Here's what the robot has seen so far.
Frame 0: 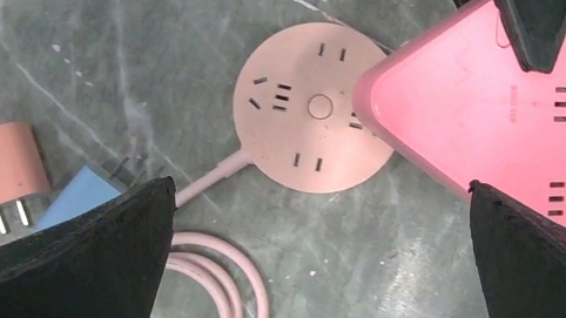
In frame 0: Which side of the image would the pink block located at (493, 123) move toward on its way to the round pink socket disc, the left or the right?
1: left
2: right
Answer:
1
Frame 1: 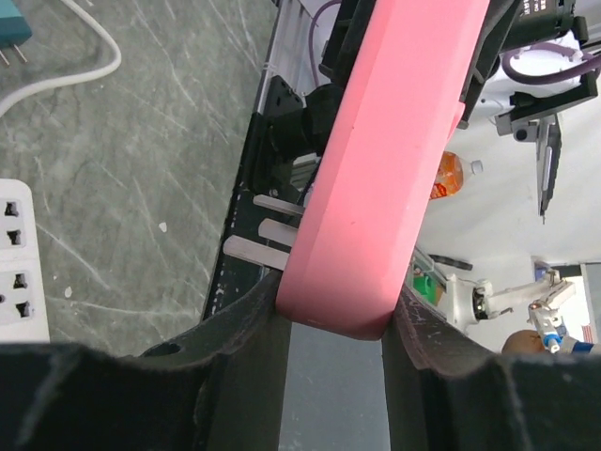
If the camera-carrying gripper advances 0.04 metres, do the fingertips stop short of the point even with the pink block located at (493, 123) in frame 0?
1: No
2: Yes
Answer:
2
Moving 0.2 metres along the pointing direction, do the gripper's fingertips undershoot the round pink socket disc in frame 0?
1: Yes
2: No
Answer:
2
